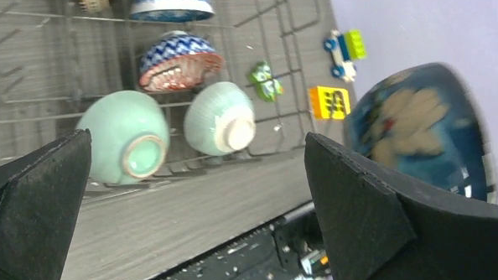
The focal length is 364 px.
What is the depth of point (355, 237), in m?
0.099
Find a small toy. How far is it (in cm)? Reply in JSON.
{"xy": [345, 51], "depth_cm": 80.9}
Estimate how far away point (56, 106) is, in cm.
47.5
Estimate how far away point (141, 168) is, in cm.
40.3
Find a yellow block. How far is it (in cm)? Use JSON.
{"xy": [327, 102], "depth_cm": 75.3}
